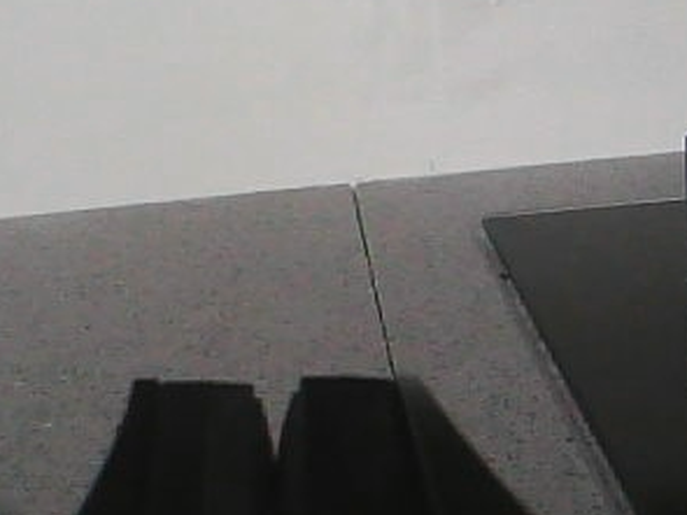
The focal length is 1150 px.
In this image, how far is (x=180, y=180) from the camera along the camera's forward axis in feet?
2.223

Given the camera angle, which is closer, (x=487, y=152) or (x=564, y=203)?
(x=564, y=203)

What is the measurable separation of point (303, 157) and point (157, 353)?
0.741 ft

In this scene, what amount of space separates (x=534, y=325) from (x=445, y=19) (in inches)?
9.55

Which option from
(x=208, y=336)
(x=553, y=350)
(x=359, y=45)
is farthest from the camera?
(x=359, y=45)

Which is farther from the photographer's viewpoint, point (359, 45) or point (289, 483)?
point (359, 45)

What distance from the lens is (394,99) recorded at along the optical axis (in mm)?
668

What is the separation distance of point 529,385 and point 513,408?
1.7 centimetres

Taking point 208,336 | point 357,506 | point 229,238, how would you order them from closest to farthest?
point 357,506
point 208,336
point 229,238

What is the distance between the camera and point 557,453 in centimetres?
38.7

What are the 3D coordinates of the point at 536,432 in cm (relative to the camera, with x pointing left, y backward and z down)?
(-6.4, -40.1, 5.8)

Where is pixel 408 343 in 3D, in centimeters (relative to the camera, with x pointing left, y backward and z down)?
(-2.6, -47.1, 3.4)

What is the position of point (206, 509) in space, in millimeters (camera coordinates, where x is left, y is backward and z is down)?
(11, -93, 20)

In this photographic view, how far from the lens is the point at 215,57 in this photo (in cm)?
65.3

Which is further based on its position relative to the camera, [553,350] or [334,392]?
[553,350]

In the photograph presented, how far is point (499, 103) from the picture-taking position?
672mm

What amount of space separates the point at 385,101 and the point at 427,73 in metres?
0.029

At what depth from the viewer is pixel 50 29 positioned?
64.3 cm

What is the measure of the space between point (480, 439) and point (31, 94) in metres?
0.376

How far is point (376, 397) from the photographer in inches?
4.37

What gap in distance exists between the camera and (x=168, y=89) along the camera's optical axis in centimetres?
65.8

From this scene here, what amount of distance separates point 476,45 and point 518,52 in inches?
0.96

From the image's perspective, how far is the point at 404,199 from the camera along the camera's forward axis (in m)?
0.644
